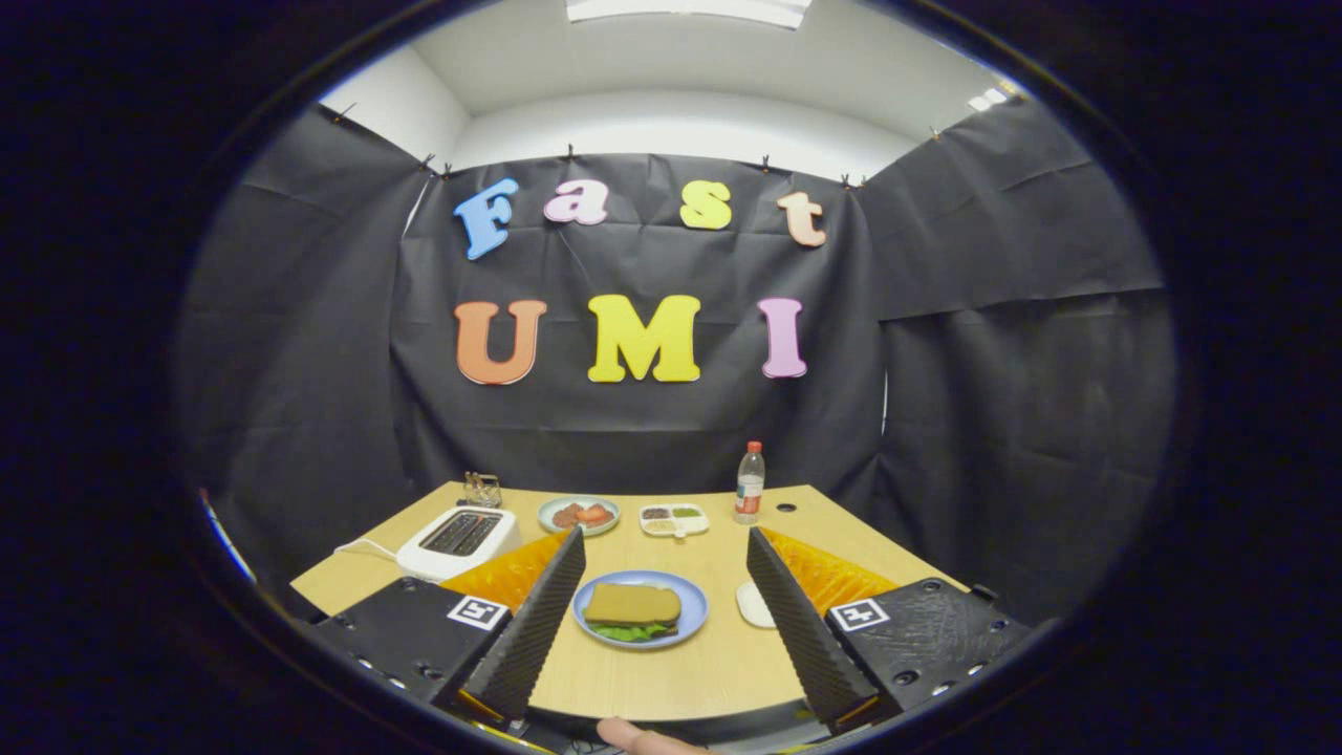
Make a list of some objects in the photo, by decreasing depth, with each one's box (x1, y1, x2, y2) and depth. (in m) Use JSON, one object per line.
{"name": "orange letter", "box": [777, 192, 826, 247], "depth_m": 1.090}
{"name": "yellow letter", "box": [588, 295, 700, 383], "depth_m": 1.056}
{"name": "yellow letter", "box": [680, 180, 732, 230], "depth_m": 1.047}
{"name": "orange letter", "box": [454, 300, 547, 385], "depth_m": 0.941}
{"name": "blue letter", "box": [454, 178, 519, 260], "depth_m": 0.920}
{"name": "plastic bottle", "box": [734, 440, 765, 525], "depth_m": 0.735}
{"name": "plate with meat", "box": [538, 496, 620, 536], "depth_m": 0.723}
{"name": "white divided tray", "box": [638, 502, 709, 538], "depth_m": 0.716}
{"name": "white plate", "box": [736, 581, 776, 628], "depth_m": 0.420}
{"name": "blue plate", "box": [572, 570, 709, 649], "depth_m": 0.405}
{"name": "bread slice", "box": [584, 583, 681, 626], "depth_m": 0.375}
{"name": "white toaster", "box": [396, 505, 522, 583], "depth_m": 0.335}

